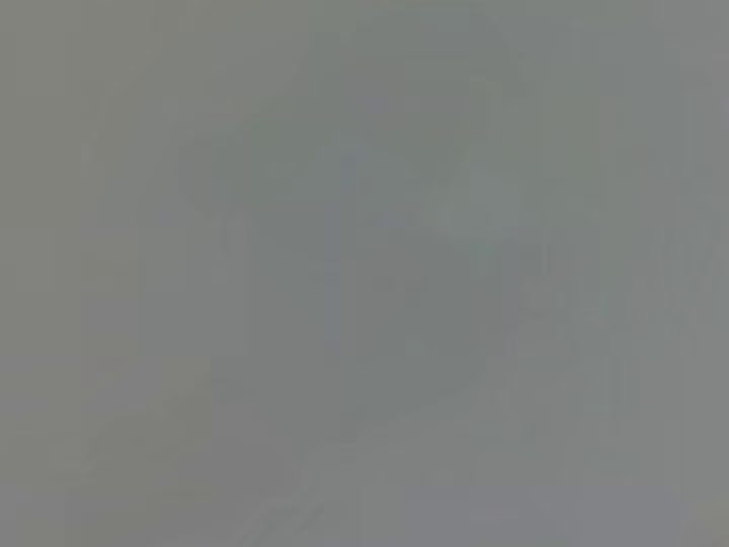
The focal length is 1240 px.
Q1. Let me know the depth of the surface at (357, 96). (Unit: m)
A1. Around 0.428 m.

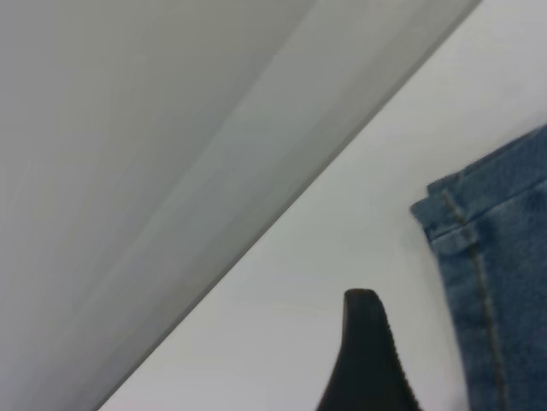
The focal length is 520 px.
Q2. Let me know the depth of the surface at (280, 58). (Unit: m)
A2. Around 0.275 m.

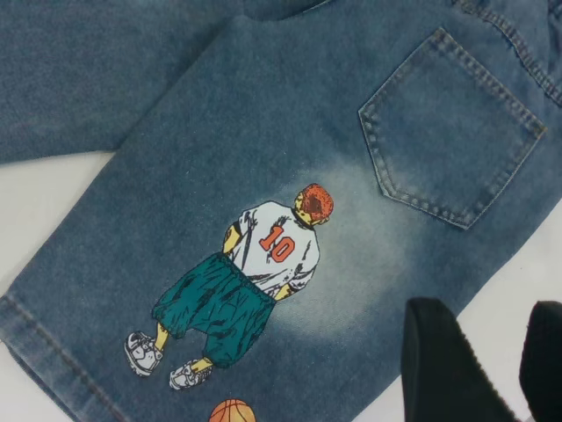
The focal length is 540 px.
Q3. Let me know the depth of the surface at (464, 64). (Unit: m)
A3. Around 0.431 m.

